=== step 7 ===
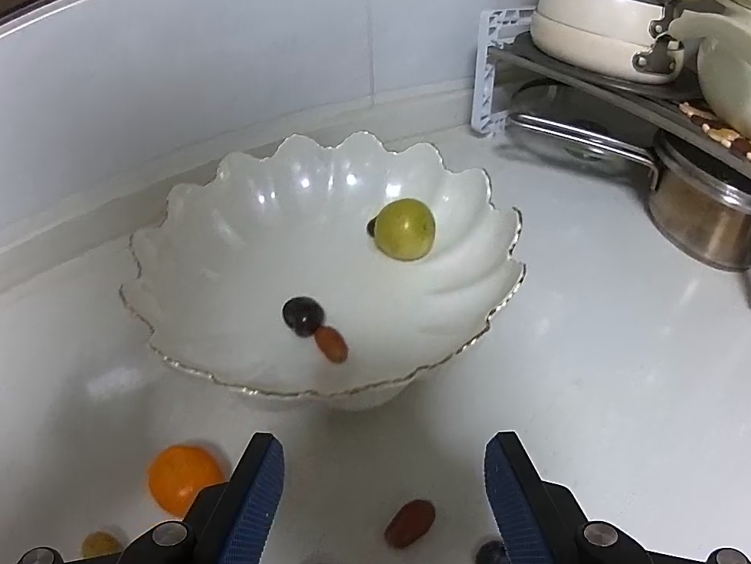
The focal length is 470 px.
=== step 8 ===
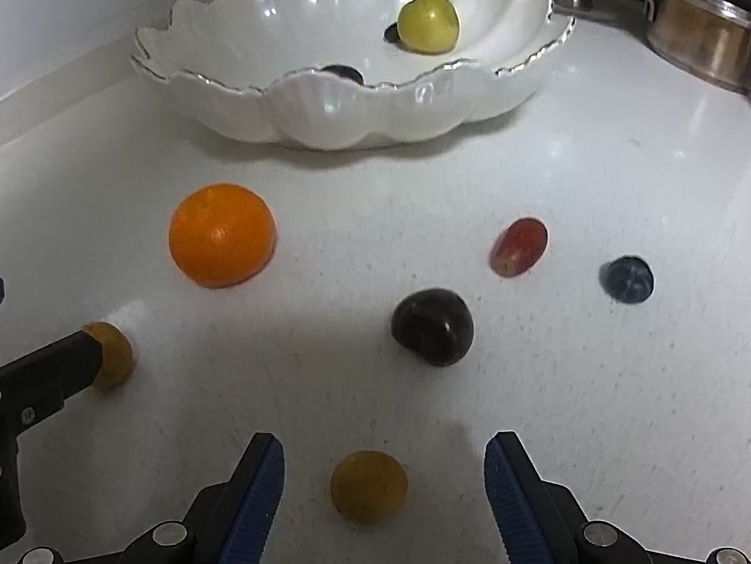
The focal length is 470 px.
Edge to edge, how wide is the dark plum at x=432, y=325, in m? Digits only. 0.029
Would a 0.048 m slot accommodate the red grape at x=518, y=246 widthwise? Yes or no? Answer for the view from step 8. Yes.
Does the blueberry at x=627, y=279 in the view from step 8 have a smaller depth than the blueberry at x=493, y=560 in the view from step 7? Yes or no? Yes.
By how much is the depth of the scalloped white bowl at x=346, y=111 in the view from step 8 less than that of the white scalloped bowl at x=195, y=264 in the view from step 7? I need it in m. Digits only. 0.164
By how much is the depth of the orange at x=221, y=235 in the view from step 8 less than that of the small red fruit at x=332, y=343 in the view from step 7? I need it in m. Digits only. 0.135
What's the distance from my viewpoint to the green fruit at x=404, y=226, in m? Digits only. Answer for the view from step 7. 0.356
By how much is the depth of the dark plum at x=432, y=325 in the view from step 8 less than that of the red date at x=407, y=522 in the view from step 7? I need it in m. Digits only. 0.076
